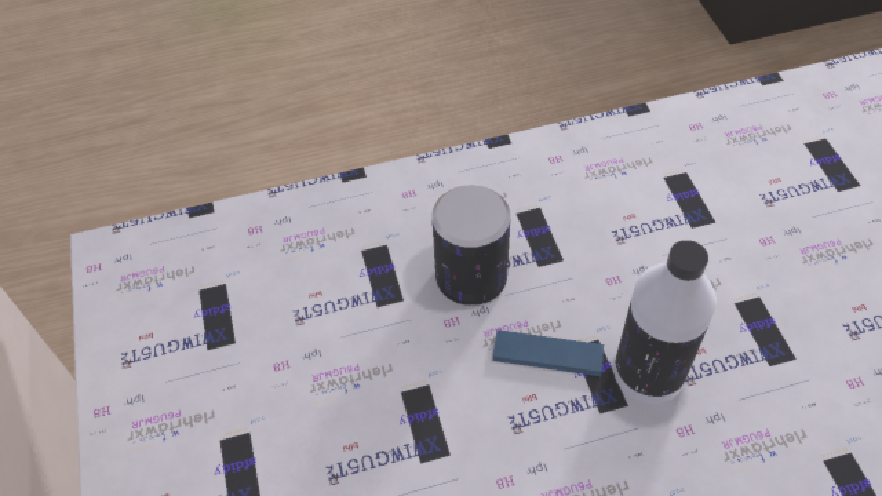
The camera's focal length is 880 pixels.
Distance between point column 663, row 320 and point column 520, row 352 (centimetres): 17.5
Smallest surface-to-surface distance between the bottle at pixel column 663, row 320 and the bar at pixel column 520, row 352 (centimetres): 1.2
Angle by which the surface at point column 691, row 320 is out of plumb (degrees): 28
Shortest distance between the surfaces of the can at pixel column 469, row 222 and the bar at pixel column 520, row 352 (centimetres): 3.5
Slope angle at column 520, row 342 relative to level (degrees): 0
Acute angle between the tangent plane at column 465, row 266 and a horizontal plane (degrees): 90
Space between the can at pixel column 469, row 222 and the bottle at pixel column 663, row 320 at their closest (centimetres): 13.1
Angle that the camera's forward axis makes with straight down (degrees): 36
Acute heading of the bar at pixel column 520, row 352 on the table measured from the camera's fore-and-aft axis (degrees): 77
